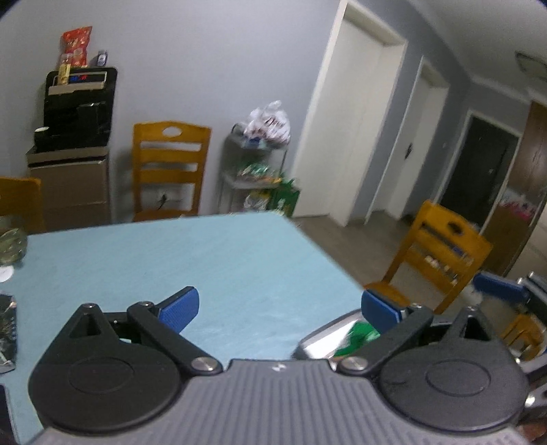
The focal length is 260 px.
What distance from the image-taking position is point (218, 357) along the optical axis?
1.353ft

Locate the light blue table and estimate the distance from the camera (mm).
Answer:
(222,260), 653 mm

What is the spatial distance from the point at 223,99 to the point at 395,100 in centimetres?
169.9

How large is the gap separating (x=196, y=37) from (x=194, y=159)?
2.470 ft

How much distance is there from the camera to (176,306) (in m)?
0.114

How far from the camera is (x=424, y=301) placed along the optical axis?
1884 mm

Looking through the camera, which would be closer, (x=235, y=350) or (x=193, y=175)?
(x=235, y=350)

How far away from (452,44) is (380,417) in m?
3.808

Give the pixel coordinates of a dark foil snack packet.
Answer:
(7,329)

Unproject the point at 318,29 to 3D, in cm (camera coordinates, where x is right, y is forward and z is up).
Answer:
(31.5, 140.3, 137.9)

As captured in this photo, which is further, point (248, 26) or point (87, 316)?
point (248, 26)

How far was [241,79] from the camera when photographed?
4.635ft

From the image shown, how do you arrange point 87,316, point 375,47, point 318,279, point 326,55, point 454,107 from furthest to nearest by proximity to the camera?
1. point 454,107
2. point 375,47
3. point 326,55
4. point 318,279
5. point 87,316

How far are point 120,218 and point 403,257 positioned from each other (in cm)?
178.6

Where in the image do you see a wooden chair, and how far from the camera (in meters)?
[441, 260], 1.045 meters

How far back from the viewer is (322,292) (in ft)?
2.090

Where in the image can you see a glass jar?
(10, 244)

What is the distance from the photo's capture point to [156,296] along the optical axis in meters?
0.491

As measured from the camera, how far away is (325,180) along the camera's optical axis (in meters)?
2.450

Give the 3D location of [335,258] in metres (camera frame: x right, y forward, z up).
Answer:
(0.529, 2.152, -0.312)

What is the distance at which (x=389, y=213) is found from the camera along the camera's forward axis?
136.59 inches
